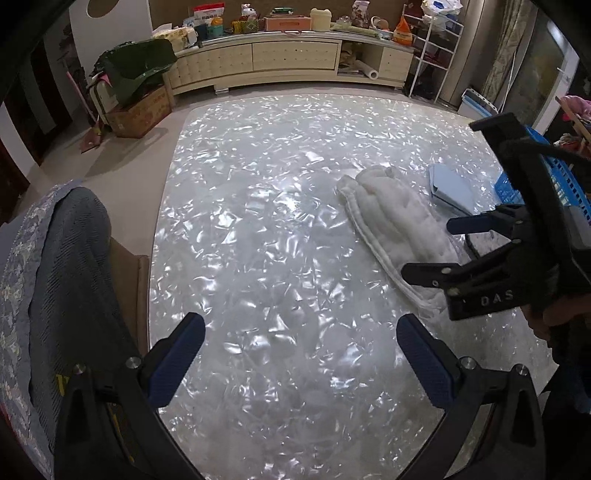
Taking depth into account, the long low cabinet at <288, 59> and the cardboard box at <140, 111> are 906 mm apart.
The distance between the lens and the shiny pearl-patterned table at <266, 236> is 200 mm.
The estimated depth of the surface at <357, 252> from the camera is 197 mm.
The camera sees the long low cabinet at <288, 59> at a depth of 1018 mm.
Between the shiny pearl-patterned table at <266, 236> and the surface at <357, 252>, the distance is 82 mm.
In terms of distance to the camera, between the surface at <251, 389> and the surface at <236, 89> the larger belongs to the surface at <236, 89>.
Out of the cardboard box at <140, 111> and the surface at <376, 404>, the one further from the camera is the cardboard box at <140, 111>.
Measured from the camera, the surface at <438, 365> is 64 mm away.
